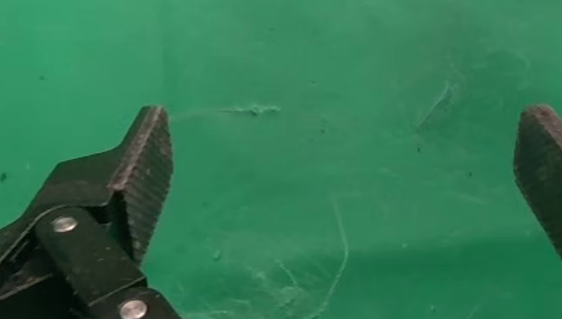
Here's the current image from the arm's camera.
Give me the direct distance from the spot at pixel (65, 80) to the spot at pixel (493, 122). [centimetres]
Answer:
Around 20.7 cm
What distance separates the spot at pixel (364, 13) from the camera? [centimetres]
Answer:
Around 30.9 cm
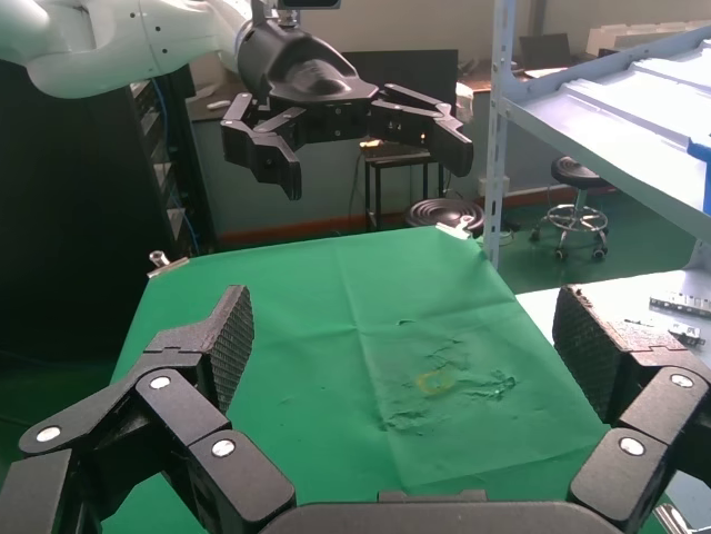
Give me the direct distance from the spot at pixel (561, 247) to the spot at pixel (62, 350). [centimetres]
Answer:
Around 213.8 cm
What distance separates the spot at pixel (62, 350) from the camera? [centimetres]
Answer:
Around 185.7 cm
